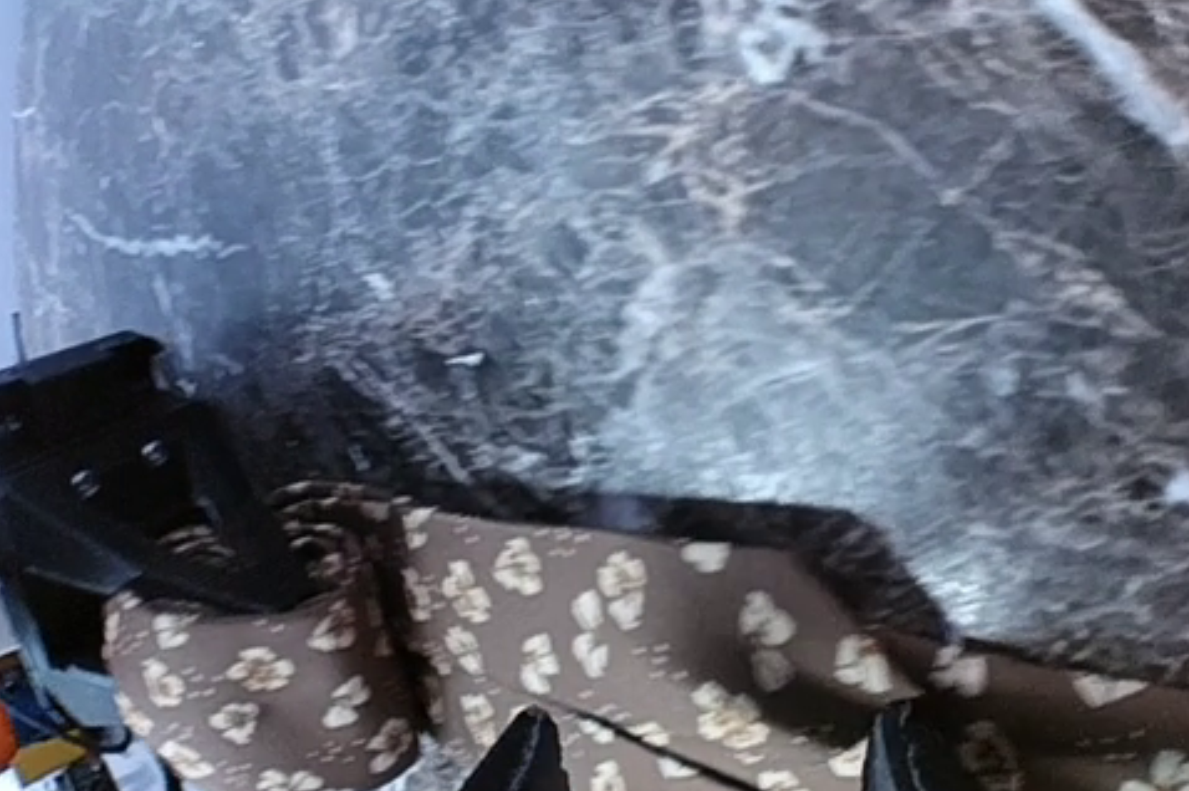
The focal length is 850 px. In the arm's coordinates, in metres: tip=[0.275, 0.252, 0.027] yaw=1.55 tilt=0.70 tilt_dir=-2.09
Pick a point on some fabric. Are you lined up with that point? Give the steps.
Fabric: pixel (705, 677)
Going straight down, the gripper lands at: (766, 710)
Offset right in the image ≈ -0.009 m
Offset up in the image ≈ 0.002 m
Image right, in the arm's axes = (cos(yaw), sin(yaw)) = (cos(1.55), sin(1.55)) = (0.021, 1.000)
Image up, in the arm's axes = (-sin(yaw), cos(yaw)) = (-1.000, 0.021)
Move = offset right × image right + offset up × image up = -0.009 × (0.021, 1.000) + 0.002 × (-1.000, 0.021) = (-0.002, -0.009) m
New position = tip + move = (0.275, 0.252) + (-0.002, -0.009) = (0.273, 0.243) m
Length of the move = √((-0.002)² + (-0.009)²) = 0.009 m
Lined up (within 0.02 m)? 0.009 < 0.02, so yes
